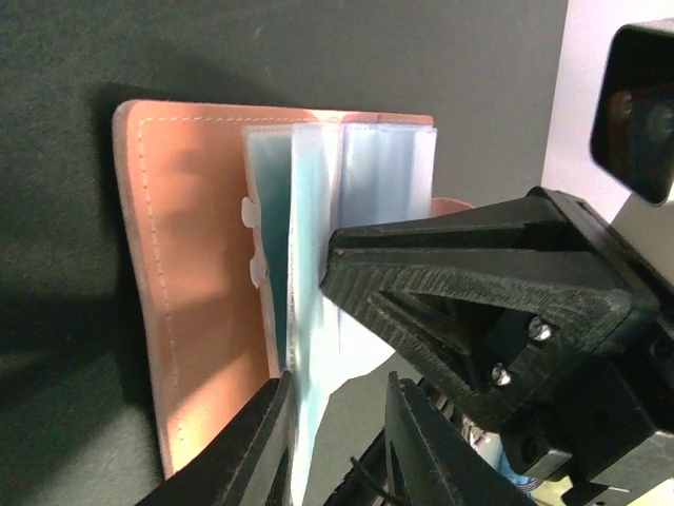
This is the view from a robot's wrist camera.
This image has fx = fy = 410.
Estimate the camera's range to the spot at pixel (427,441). 0.066 m
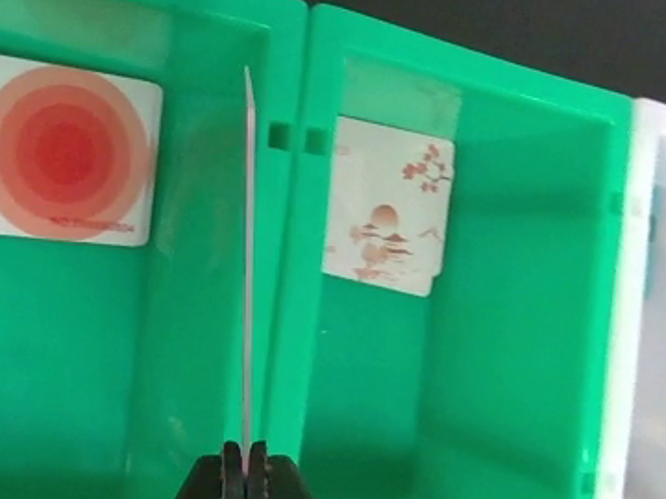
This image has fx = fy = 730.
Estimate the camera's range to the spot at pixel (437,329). 0.294 m
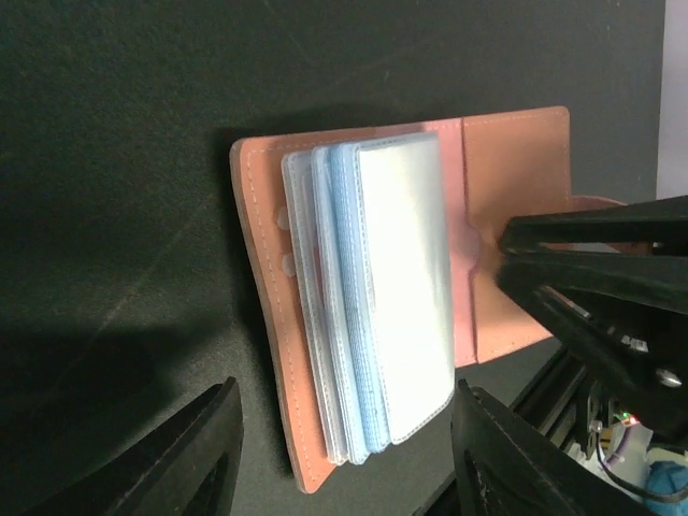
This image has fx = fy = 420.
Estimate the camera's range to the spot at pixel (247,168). 0.103 m
